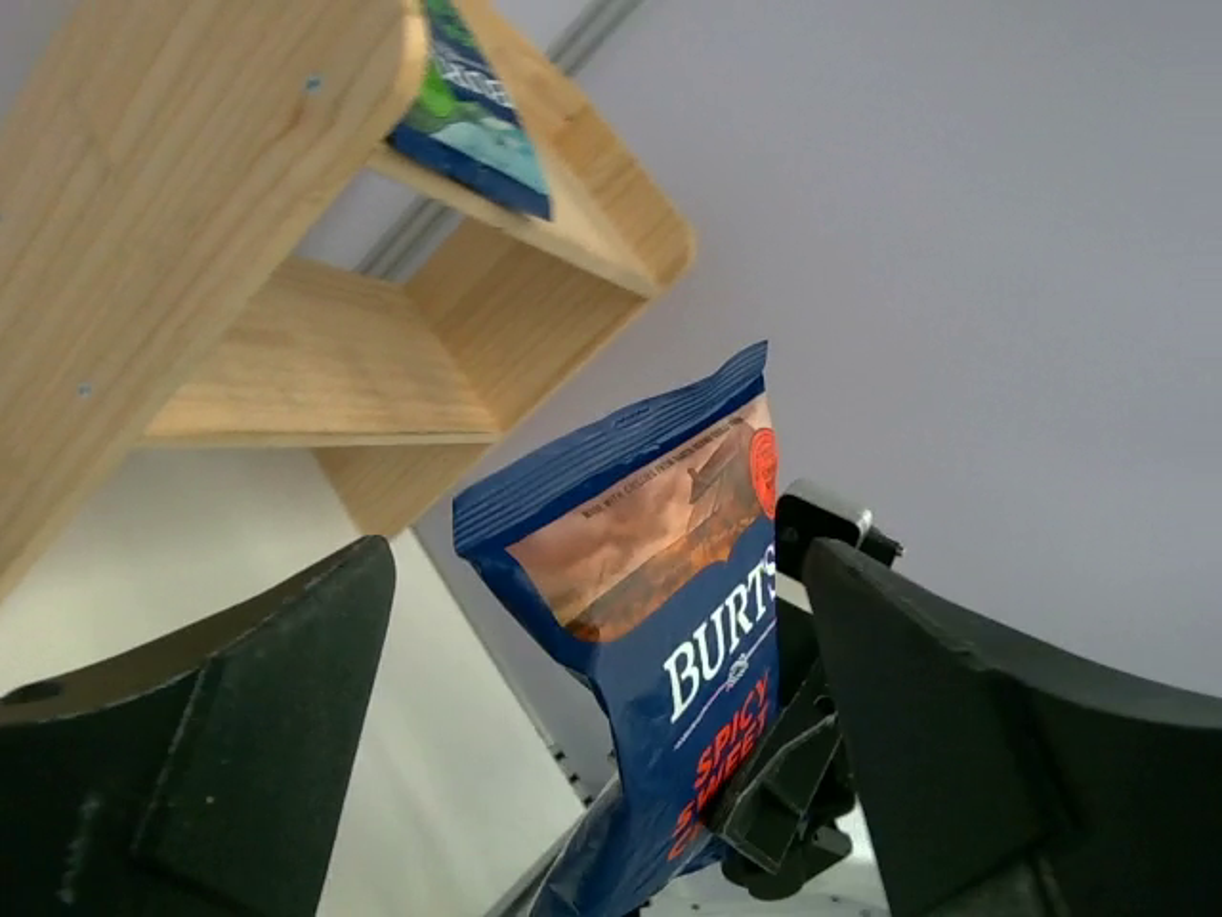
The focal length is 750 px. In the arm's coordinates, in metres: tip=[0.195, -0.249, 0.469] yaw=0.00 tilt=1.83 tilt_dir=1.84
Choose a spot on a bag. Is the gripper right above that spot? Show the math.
Bag: pixel (659, 574)
Going straight down, the gripper lands at: (537, 613)
Offset right in the image ≈ 0.025 m
Offset up in the image ≈ 0.027 m
Image right, in the arm's axes = (cos(yaw), sin(yaw)) = (cos(0.00), sin(0.00)) = (1.000, 0.000)
Image up, in the arm's axes = (-sin(yaw), cos(yaw)) = (0.000, 1.000)
Move = offset right × image right + offset up × image up = 0.025 × (1.000, 0.000) + 0.027 × (0.000, 1.000) = (0.025, 0.027) m
Goal = tip + move = (0.195, -0.249) + (0.025, 0.027) = (0.220, -0.222) m
Length of the move = √(0.025² + 0.027²) = 0.037 m
Lined up (within 0.02 m)? 0.037 ≥ 0.02, so no
